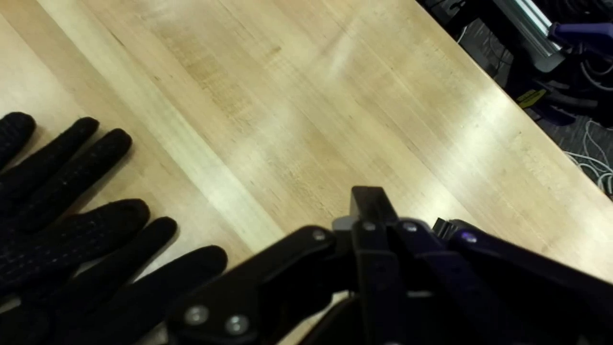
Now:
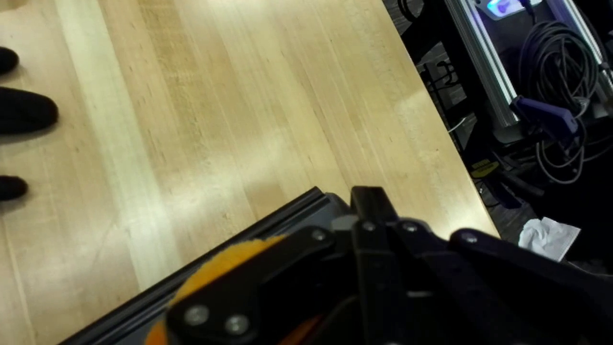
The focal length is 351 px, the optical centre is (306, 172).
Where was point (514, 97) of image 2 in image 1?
[549, 25]
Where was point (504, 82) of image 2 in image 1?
[534, 13]
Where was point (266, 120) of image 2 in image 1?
[374, 176]
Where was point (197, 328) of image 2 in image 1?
on the gripper
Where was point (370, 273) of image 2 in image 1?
on the gripper
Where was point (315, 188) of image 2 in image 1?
[439, 219]
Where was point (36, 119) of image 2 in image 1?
[220, 270]
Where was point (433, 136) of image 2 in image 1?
[511, 120]
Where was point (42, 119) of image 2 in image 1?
[223, 267]
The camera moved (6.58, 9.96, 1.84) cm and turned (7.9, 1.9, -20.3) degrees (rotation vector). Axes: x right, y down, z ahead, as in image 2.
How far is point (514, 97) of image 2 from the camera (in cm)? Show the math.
Same point in image 1: (549, 25)
Lens distortion: small
Without the rotation = (549, 25) rotated by (-7.9, -1.9, 20.3) degrees = (551, 166)
Parallax in y = 166 - 97 = 69 px
Pixels from centre = 166 - 172 = -6 px
Depth = (focal length * move down - pixels from centre * move ahead) / parallax = (351 * 9.96 - (-6) * 1.84) / 69 = (3495.96 - (-11.04)) / 69 = 3507 / 69 = 50.8 cm
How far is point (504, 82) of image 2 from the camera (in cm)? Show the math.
Same point in image 1: (534, 13)
Lens distortion: small
Without the rotation = (534, 13) rotated by (-7.9, -1.9, 20.3) degrees = (541, 150)
Parallax in y = 150 - 82 = 68 px
Pixels from centre = 150 - 172 = -22 px
Depth = (focal length * move down - pixels from centre * move ahead) / parallax = (351 * 9.96 - (-22) * 1.84) / 68 = (3495.96 - (-40.48)) / 68 = 3536.44 / 68 = 52.0 cm
